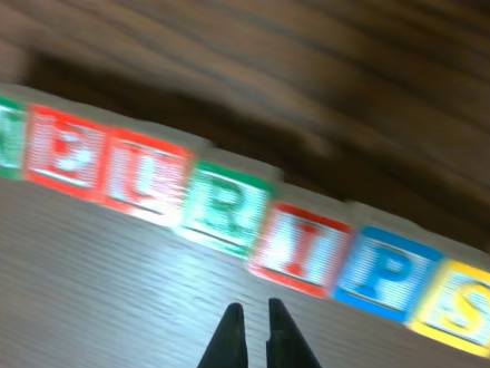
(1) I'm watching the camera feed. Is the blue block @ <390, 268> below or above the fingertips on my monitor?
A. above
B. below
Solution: A. above
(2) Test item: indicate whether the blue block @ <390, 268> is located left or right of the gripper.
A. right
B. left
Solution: A. right
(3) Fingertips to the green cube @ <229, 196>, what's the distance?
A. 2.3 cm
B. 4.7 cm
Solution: B. 4.7 cm
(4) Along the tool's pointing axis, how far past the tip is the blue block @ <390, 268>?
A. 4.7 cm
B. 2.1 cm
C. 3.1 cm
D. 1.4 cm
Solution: C. 3.1 cm
